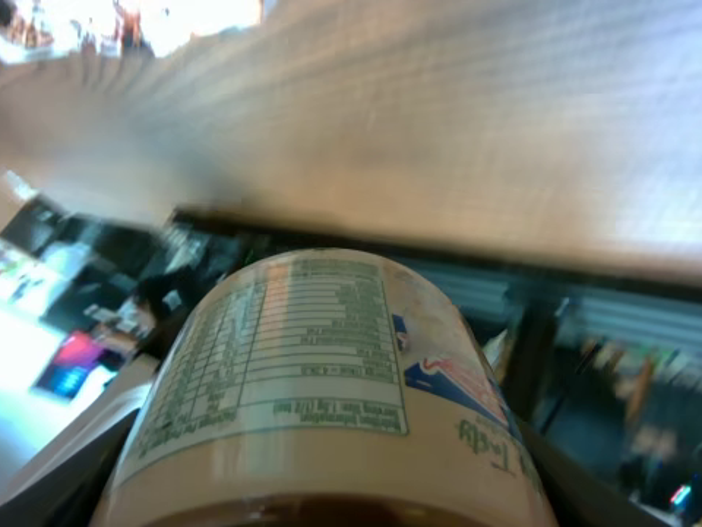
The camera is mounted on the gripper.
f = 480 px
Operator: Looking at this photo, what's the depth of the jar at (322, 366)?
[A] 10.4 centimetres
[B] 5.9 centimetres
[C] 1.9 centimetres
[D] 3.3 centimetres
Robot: B
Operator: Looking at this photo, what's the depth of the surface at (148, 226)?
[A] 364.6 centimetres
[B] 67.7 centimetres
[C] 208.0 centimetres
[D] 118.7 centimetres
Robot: B
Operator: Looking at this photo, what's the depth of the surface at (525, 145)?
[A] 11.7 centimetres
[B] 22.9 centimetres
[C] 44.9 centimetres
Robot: B
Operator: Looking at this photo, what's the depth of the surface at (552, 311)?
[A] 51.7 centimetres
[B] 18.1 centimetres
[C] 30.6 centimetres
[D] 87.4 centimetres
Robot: C
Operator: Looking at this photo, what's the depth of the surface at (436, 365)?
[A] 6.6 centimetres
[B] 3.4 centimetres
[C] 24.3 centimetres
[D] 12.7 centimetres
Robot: A
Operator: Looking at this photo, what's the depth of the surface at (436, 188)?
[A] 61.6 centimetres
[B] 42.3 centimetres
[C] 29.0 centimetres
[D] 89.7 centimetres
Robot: C
